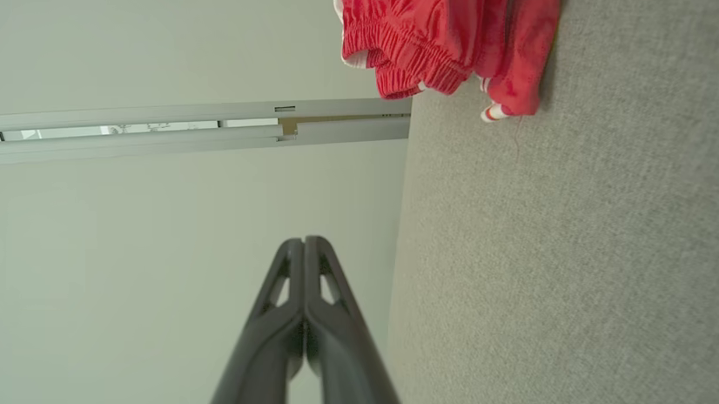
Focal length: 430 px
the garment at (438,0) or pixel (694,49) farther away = The garment at (438,0).
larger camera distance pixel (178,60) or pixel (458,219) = Pixel (178,60).
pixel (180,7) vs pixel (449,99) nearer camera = Pixel (449,99).
